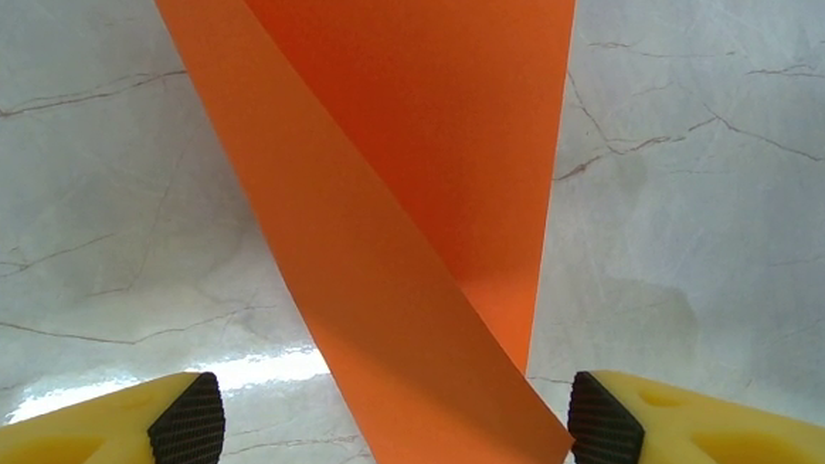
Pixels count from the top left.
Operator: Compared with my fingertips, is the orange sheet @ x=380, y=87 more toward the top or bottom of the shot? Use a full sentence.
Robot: The orange sheet @ x=380, y=87 is closer to the top edge than the fingertips.
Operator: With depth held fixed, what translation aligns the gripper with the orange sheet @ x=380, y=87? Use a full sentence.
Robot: Before approaching the orange sheet @ x=380, y=87, the arm must first move 0.3 cm left and 4.2 cm up.
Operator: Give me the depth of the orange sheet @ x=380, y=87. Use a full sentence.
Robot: The distance between the lens and the orange sheet @ x=380, y=87 is 11.2 cm.
